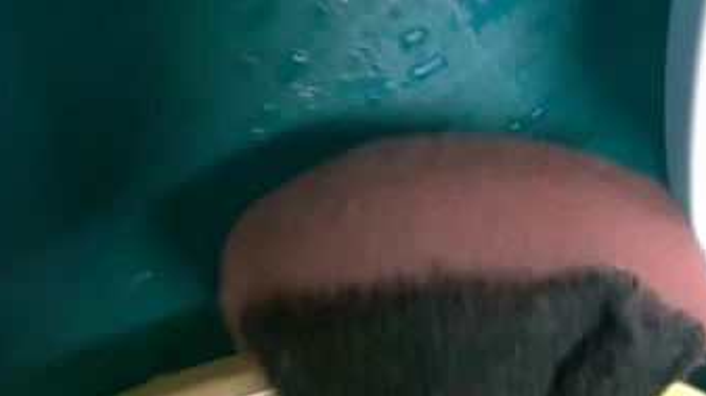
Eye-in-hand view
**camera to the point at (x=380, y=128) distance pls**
Roughly 9.2 cm from the viewpoint.

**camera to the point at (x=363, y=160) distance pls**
Roughly 9.0 cm from the viewpoint.

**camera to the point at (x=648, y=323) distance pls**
Roughly 8.2 cm from the viewpoint.

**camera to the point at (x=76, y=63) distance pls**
Roughly 8.5 cm from the viewpoint.

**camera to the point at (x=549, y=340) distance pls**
Roughly 8.0 cm from the viewpoint.

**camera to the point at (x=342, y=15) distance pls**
Roughly 8.8 cm from the viewpoint.

